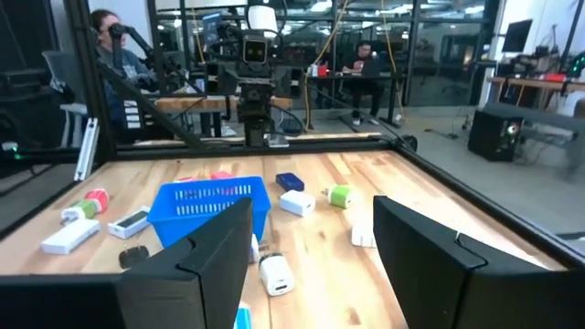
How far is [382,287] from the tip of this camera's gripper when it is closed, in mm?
275

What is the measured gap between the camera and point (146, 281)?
41 mm

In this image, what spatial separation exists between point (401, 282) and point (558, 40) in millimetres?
4602

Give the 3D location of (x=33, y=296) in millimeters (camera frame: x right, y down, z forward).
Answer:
(-30, 16, 34)

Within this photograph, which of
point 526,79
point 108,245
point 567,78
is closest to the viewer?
point 108,245

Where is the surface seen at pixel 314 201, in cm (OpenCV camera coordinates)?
(4.2, 7.0, 52.6)

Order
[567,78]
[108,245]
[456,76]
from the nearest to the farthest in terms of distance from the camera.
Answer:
[108,245], [567,78], [456,76]

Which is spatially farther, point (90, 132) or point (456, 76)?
point (456, 76)

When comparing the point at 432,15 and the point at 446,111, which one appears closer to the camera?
the point at 432,15

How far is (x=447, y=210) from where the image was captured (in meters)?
0.491

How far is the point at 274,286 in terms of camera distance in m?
0.315

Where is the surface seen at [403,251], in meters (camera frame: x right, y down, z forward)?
(0.031, 0.025, 0.083)

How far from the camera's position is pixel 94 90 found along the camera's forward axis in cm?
65.9

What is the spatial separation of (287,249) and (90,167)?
505mm

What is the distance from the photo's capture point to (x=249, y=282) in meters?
0.345

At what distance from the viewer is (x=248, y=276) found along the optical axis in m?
0.354

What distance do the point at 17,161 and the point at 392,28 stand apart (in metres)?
4.811

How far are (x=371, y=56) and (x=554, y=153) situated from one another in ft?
7.966

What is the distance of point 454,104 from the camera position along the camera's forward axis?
477.9cm

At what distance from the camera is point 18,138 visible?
2.358 ft

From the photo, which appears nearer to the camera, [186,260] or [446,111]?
[186,260]

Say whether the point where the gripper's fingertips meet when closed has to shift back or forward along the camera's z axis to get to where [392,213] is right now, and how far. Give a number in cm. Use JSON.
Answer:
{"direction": "back", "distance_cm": 2.0}

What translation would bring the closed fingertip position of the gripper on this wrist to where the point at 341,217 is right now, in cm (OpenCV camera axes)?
(6.9, 7.0, 36.6)

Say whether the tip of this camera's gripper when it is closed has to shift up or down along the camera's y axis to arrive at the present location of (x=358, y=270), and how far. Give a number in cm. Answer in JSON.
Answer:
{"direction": "down", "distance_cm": 11.4}

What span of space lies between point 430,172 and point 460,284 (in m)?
0.631

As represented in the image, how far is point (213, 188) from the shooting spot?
470 mm

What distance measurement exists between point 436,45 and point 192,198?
16.716ft
